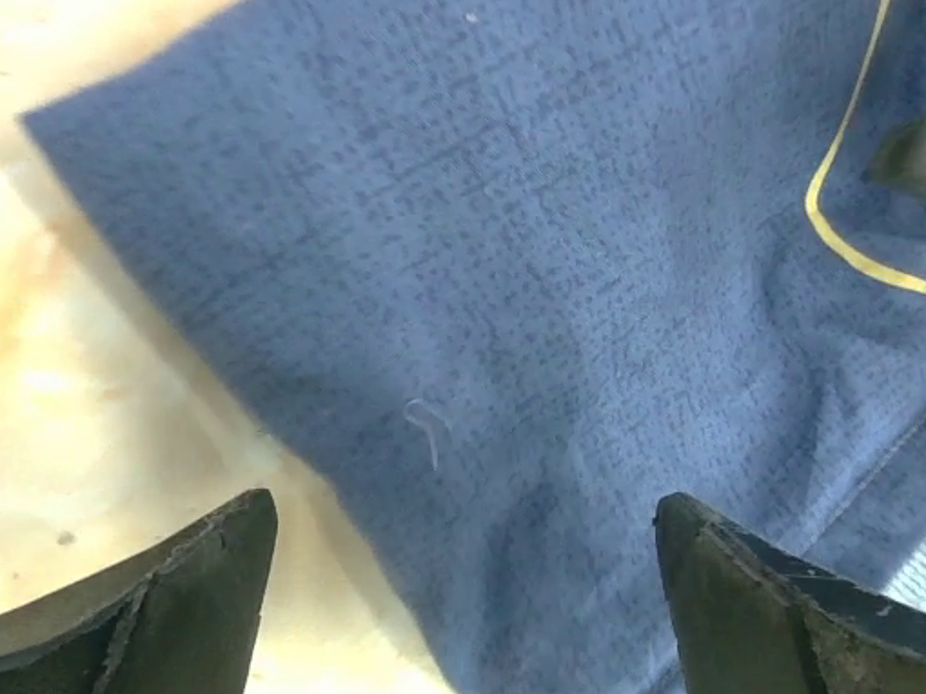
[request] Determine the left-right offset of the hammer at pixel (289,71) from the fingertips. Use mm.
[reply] The camera can't see the hammer from here.
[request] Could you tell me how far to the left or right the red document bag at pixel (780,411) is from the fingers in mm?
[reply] I don't see any red document bag in this image.
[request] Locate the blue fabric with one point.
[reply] (561,347)
